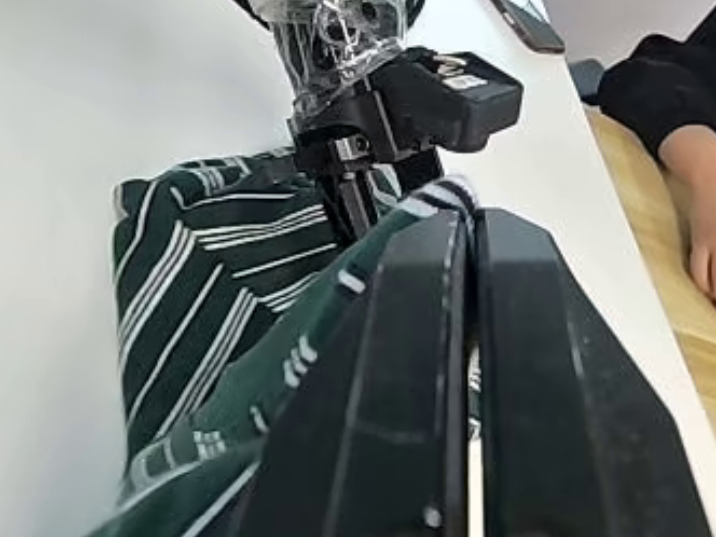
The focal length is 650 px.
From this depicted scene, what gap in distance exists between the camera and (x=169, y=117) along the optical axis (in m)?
0.38

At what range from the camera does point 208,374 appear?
0.30m

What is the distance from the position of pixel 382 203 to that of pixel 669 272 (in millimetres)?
423

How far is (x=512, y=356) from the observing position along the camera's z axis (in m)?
0.07

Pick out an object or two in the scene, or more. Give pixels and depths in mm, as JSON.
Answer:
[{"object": "phone", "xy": [512, 1], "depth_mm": 800}]

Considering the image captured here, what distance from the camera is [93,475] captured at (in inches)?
10.36

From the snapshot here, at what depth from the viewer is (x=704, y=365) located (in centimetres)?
53.1

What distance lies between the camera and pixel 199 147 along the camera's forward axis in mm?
381

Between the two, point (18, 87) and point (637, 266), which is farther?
point (637, 266)

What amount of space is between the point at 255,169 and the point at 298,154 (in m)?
0.08

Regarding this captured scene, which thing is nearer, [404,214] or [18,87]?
[404,214]

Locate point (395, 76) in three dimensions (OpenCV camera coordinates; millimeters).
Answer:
(16, -82, 274)

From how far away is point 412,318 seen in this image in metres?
0.07

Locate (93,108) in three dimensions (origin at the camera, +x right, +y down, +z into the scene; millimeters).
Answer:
(-136, -84, 361)

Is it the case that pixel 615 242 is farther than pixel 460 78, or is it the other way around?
pixel 615 242

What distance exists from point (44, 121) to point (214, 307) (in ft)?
0.42

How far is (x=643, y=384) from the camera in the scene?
6.1 cm

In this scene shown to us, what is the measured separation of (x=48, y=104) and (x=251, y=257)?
12.7 centimetres
